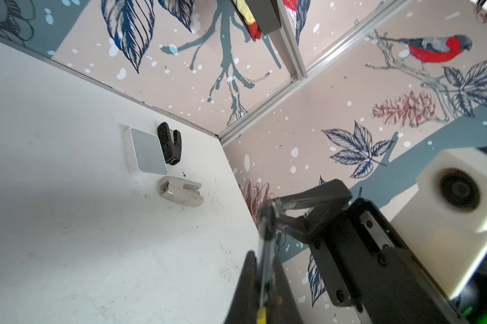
Q1. The grey stapler — real length (inches)? Reply in plain English.
A1. In the real world, the longest dimension of the grey stapler is about 3.8 inches.

Q2. For this image, determine the depth of the black clip. In inches, please. Reply in plain English.
A2. Measured from the camera, the black clip is 18.8 inches away.

Q3. Based on this photo, what's the distance between the grey stapler at (179, 190) and the black clip at (171, 145) (inches)? Reply in plain English.
A3. The 3D distance between the grey stapler at (179, 190) and the black clip at (171, 145) comes to 4.4 inches.

